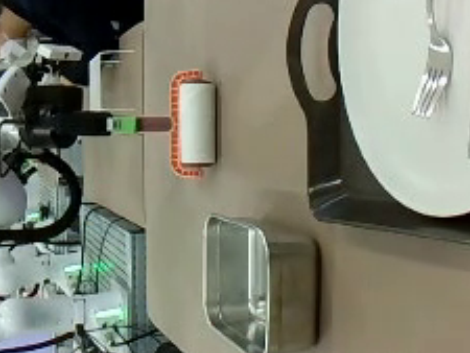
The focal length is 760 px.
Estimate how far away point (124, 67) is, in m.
2.344
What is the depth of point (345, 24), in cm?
58.2
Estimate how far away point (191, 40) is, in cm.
106.2
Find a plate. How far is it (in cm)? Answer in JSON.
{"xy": [416, 155], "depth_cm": 50.8}
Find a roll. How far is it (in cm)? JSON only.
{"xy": [197, 97], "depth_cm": 93.8}
